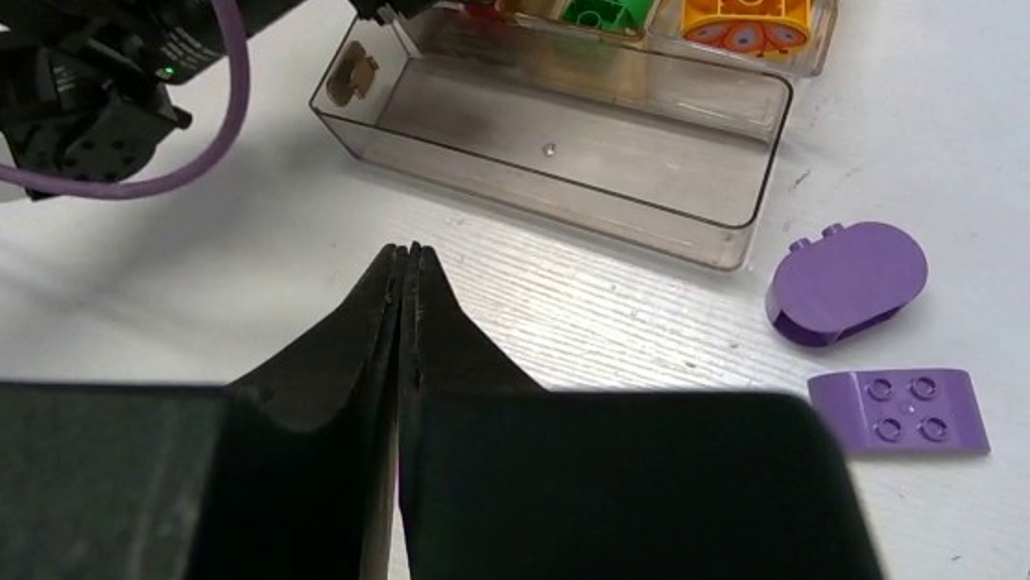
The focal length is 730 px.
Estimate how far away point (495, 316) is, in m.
0.376
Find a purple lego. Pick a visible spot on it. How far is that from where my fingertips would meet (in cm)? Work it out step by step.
Where the fingertips would meet: pixel (409, 265), depth ≈ 14.9 cm
Purple lego: pixel (838, 285), depth ≈ 30.7 cm
Forward = object depth - fingertip depth = 30.7 - 14.9 = 15.8 cm
Right of the fingertips ≈ 17.7 cm
Down from the fingertips ≈ 2.7 cm
Distance = sqrt(forward^2 + right^2 + down^2) = sqrt(15.8^2 + 17.7^2 + 2.7^2) = 23.9 cm
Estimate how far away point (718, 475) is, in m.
0.031
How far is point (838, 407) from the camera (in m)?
0.303
